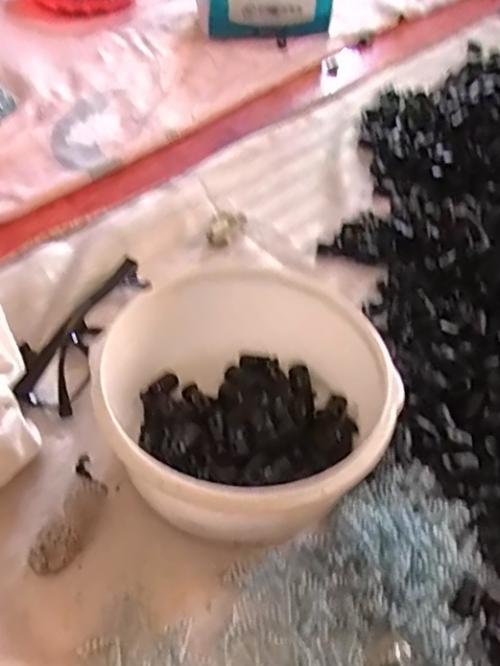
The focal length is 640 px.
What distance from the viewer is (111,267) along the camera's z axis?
0.46 metres

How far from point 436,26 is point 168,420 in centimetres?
70.1

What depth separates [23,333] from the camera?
1.431 ft

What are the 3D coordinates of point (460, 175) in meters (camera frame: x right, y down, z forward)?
(0.183, -0.137, 0.562)

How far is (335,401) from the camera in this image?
40.0 cm

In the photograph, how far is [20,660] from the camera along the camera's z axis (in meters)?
0.31

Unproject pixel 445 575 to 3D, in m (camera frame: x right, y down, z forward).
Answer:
(0.101, 0.126, 0.334)

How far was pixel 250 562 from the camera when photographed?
13.63 inches

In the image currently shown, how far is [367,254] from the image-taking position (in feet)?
1.69

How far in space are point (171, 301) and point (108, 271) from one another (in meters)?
0.10

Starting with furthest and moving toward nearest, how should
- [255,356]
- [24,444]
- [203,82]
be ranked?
1. [203,82]
2. [255,356]
3. [24,444]

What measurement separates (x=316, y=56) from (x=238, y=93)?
0.442ft

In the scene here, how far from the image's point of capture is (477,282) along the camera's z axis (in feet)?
1.53

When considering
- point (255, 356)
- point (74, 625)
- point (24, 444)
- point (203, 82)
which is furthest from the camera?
point (203, 82)

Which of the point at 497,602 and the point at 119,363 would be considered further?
the point at 119,363

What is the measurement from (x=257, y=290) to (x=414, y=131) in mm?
305

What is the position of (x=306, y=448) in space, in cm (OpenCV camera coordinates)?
(3.3, 6.7, 36.9)

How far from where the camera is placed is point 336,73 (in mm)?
737

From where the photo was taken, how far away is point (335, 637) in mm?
324

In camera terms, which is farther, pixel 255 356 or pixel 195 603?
pixel 255 356

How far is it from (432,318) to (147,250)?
0.22 metres

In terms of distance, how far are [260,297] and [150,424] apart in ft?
0.35

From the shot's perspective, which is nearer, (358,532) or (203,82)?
(358,532)
